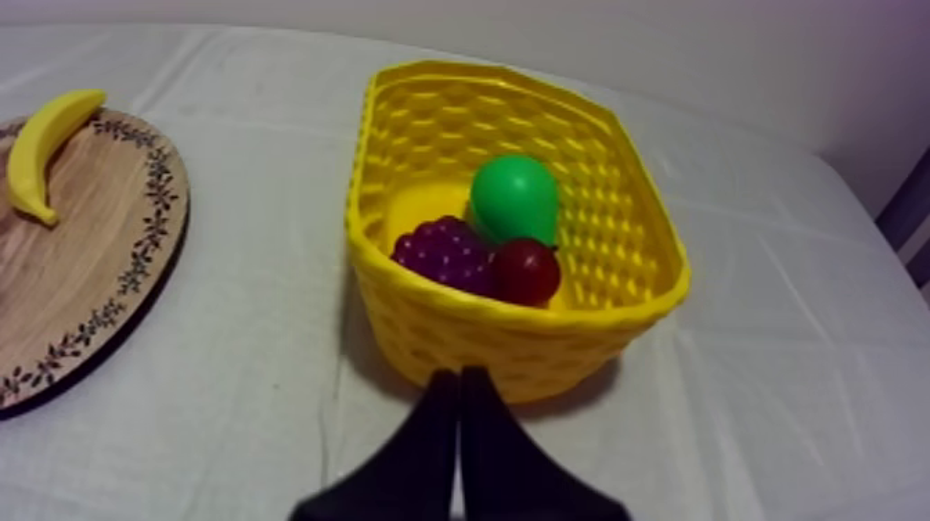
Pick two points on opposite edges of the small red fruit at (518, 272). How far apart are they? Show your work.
Real size ≈ 4.4 cm
Edge pixels: (491, 272), (559, 272)
Size in the image = 559 - 491 = 68 px
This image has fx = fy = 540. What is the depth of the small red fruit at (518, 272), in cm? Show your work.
Depth = focal length · real size / size in the image = 540 · 4.4 / 68 = 34.9 cm
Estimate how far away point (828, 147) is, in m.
0.736
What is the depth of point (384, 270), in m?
0.222
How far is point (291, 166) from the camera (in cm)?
40.8
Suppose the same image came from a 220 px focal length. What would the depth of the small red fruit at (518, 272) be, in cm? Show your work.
Depth = focal length · real size / size in the image = 220 · 4.4 / 68 = 14.2 cm
